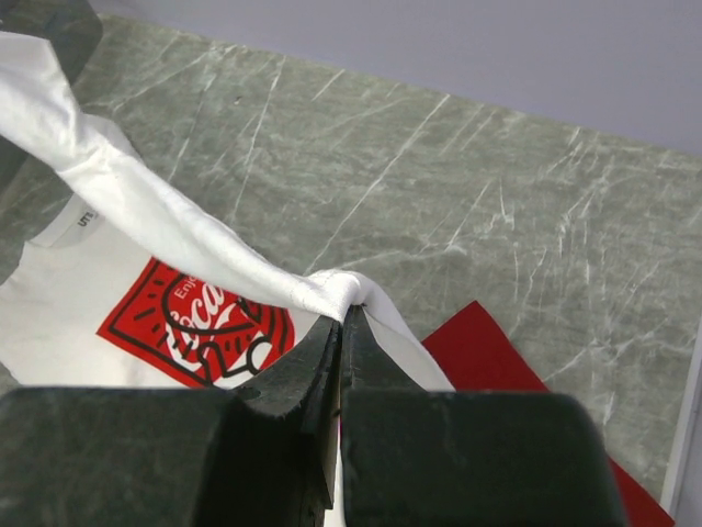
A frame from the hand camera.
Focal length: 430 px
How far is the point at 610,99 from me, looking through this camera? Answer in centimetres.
Somewhere near 46.2 centimetres.
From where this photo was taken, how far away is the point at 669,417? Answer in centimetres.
Depth: 40.0 centimetres.
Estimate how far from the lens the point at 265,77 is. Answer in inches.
Its depth is about 23.8 inches.
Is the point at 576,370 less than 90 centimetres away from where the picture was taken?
Yes.
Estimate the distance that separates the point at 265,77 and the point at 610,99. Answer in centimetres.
I get 43.7 centimetres.
